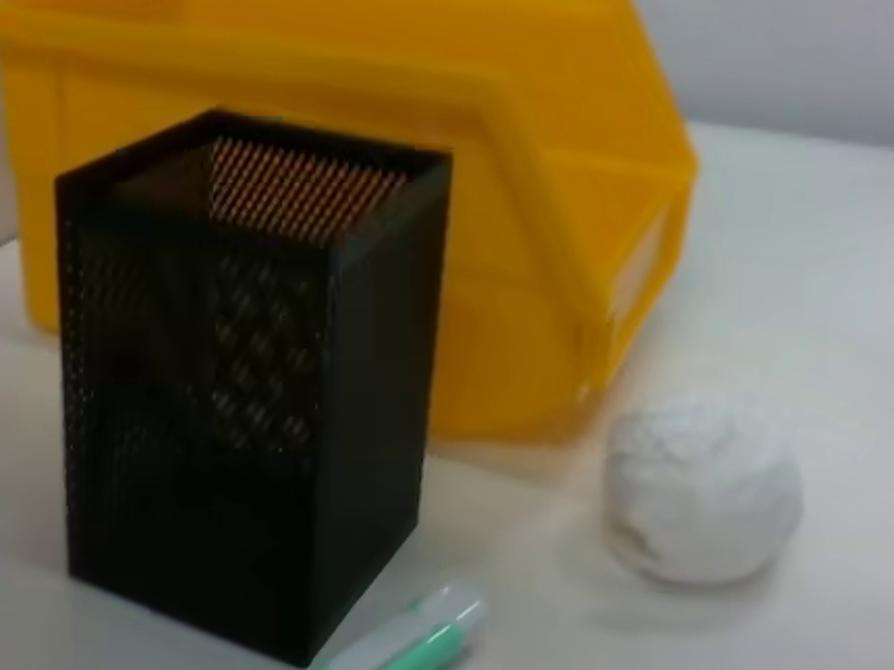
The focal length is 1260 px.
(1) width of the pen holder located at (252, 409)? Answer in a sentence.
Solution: To fit around the pen holder located at (252, 409), the fingers should spread 9.6 cm.
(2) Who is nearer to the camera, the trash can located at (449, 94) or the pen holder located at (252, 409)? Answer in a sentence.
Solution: Comparing the trash can located at (449, 94) with the pen holder located at (252, 409), the nearer to the camera is the pen holder.
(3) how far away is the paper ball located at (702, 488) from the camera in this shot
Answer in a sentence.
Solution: The paper ball located at (702, 488) sits 31.9 cm from the camera.
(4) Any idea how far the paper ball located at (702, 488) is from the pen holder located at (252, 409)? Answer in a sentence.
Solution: The Euclidean distance from the paper ball located at (702, 488) to the pen holder located at (252, 409) measures 12.0 cm.
